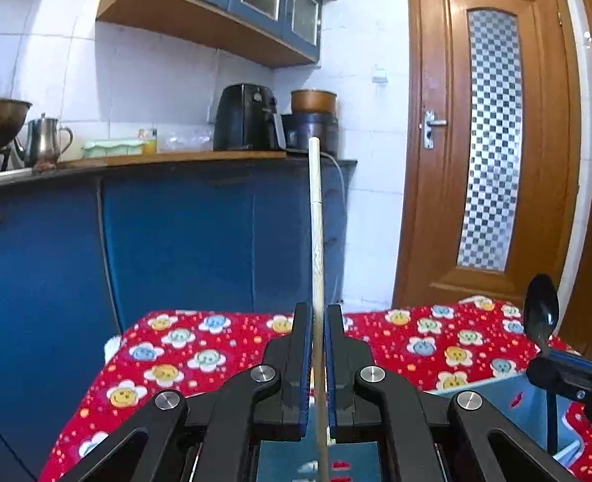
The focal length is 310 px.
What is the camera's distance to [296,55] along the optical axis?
53.04 inches

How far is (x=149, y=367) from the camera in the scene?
0.924 ft

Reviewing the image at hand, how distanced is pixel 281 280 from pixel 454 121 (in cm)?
103.3

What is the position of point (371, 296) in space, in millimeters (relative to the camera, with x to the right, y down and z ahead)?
(407, 300, 1625)

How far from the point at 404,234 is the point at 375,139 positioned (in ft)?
1.599

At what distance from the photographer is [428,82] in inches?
47.73

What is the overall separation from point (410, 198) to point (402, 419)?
1.444 metres

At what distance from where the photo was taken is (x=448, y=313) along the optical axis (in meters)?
0.404

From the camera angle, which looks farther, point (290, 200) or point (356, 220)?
point (356, 220)

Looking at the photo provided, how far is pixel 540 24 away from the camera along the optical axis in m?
0.837

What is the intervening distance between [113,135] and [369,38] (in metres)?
1.274

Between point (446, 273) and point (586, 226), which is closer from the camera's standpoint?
point (586, 226)

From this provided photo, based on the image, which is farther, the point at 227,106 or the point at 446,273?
the point at 446,273

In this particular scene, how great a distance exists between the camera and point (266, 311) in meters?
1.065

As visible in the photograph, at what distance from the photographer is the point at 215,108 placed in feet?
4.333

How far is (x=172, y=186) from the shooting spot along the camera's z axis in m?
0.637

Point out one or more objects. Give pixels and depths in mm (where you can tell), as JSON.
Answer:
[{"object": "pale wooden chopstick", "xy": [316, 240]}, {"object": "spoon", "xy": [541, 310], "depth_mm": 124}, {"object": "light blue divided utensil box", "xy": [362, 466]}]

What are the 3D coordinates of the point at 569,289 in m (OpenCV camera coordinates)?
(1.254, 0.240, 1.001)
